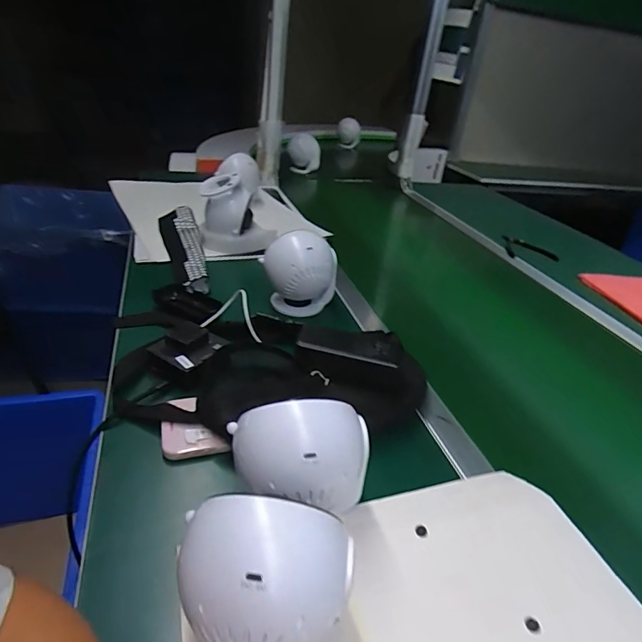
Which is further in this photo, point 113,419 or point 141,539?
point 113,419

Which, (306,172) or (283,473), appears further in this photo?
(306,172)

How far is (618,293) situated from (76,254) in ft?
4.91

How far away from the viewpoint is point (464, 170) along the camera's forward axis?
6.538 ft

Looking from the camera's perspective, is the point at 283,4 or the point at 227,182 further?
the point at 283,4

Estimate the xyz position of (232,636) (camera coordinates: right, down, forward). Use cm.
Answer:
(-4.8, 17.1, 24.4)

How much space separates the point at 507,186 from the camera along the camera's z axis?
2002 mm

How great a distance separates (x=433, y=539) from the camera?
0.40m

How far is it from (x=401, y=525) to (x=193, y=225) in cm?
70.1

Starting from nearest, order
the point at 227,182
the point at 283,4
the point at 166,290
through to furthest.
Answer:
the point at 166,290
the point at 227,182
the point at 283,4

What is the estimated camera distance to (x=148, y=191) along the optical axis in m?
1.24

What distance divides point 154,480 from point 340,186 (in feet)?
4.20

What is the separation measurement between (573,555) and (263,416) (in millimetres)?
296

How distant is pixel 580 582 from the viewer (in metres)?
0.37

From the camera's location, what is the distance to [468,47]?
188.1 centimetres

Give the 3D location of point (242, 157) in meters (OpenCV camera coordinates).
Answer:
(-0.187, -0.390, 1.065)

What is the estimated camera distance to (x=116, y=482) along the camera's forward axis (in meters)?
0.42

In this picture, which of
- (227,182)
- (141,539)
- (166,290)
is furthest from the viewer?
(227,182)

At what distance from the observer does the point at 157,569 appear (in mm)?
342

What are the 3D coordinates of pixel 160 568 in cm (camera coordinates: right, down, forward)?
(-12.3, 18.9, 34.3)

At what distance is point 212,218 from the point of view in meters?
0.85

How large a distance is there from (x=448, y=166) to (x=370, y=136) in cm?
52.2

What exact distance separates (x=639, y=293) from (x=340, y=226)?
92.9 centimetres
